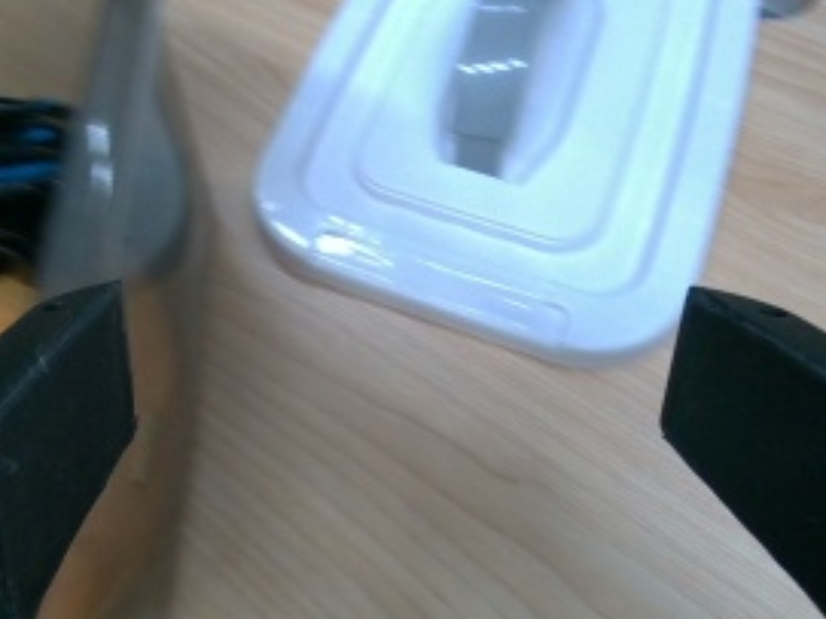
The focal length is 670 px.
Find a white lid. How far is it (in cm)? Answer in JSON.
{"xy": [544, 251], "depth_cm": 24.1}
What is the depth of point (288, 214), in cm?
25.5
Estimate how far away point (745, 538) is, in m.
0.20
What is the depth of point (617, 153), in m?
0.26
